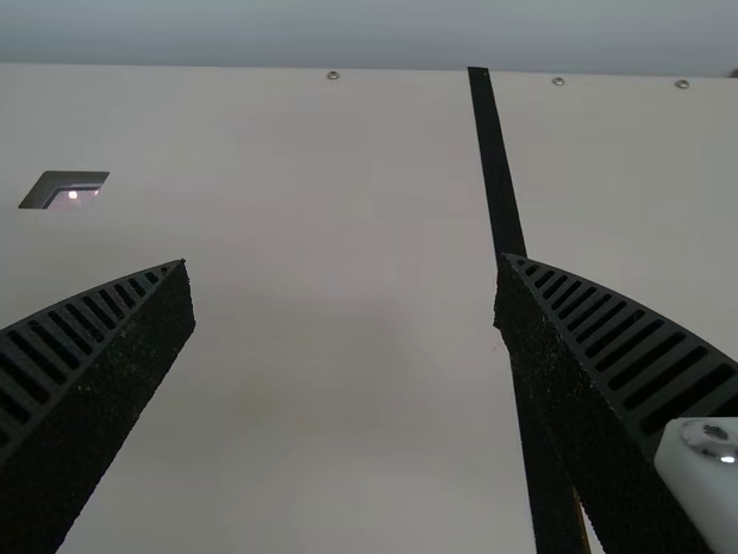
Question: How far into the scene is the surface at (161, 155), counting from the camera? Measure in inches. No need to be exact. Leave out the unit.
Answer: 18

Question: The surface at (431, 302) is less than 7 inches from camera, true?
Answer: Nope.

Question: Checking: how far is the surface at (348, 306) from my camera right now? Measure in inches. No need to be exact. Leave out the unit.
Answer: 13

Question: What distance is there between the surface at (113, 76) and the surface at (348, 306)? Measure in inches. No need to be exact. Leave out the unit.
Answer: 17

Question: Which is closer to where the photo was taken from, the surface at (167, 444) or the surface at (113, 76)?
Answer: surface at (167, 444)

